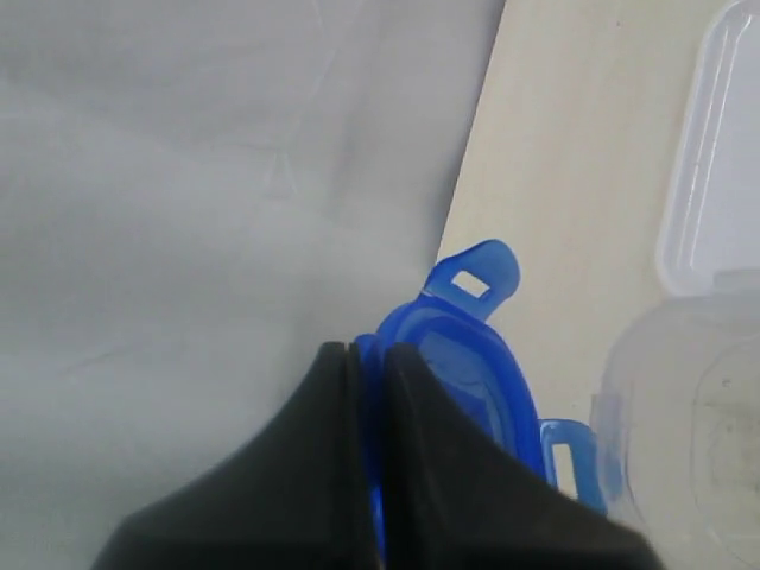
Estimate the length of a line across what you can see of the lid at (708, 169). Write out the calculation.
Actual span ≈ 16.4 cm
Edges: (708, 32), (708, 291)
Span in pixels = 291 − 32 = 259 px
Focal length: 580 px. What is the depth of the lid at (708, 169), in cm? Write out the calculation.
Distance from the camera = focal length × actual span ÷ span in pixels = 580 × 16.4 ÷ 259 = 36.7 cm
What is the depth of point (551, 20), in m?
0.524
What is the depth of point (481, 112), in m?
0.588
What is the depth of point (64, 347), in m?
0.456
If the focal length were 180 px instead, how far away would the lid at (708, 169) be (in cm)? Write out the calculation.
Distance from the camera = focal length × actual span ÷ span in pixels = 180 × 16.4 ÷ 259 = 11.4 cm
